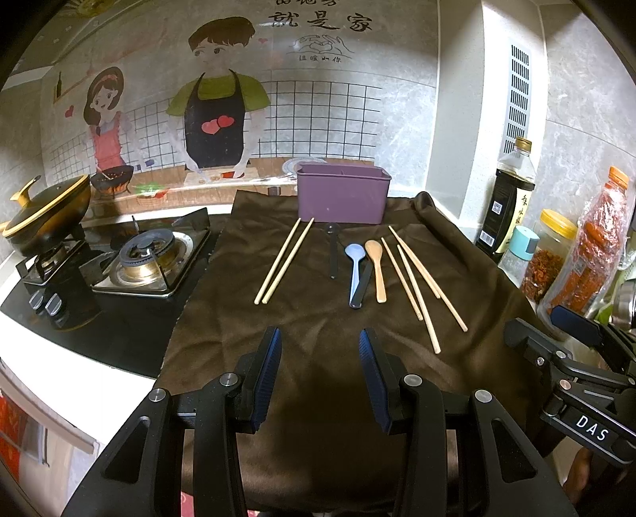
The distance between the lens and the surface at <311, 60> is 0.405 metres.
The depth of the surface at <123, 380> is 0.190 metres.
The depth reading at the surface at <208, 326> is 0.264 metres.
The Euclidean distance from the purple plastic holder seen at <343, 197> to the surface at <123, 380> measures 0.474 metres.
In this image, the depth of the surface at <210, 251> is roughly 0.399 metres.
